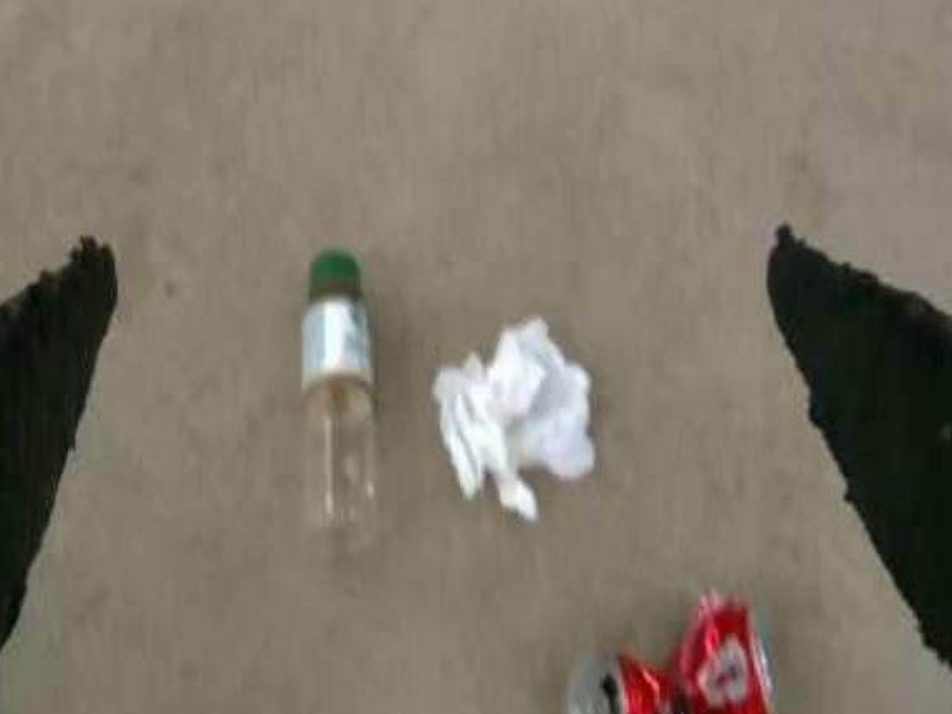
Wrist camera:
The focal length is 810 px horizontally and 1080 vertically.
estimated width of the bottle (millimetres): 50
sensor-to-bottle distance (millimetres): 562
